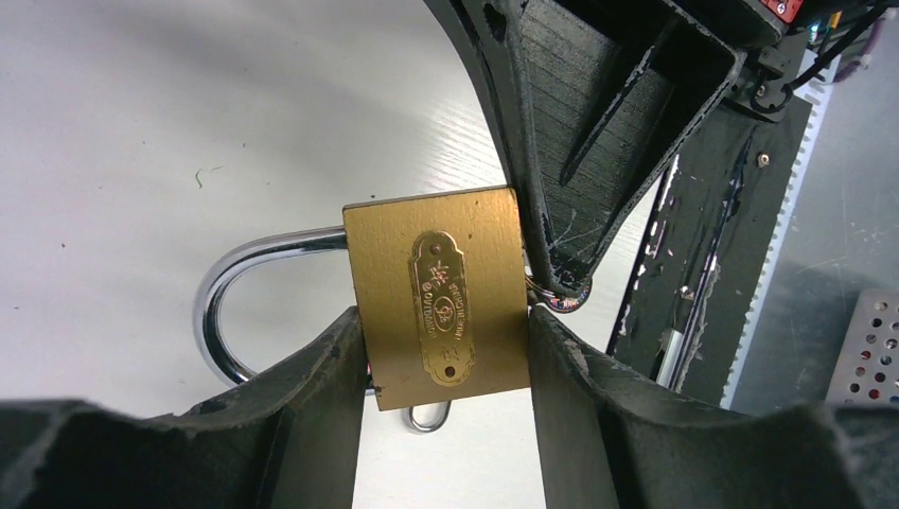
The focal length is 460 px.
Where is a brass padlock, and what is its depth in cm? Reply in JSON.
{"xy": [435, 244], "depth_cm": 13.0}
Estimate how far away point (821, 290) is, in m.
0.402
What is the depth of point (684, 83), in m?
0.124
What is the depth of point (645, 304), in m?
0.359
